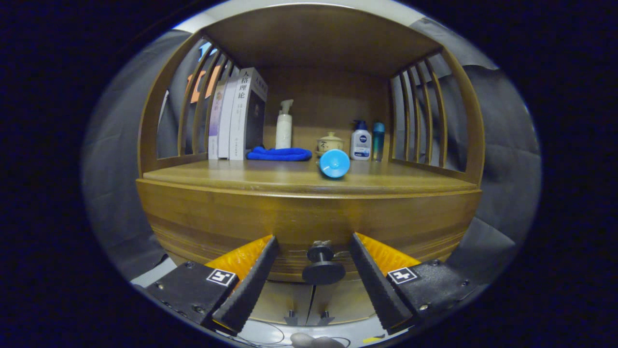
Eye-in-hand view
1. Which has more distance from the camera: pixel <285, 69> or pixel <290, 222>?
pixel <285, 69>
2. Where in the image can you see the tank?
No tank in view
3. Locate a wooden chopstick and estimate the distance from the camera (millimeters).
No wooden chopstick visible
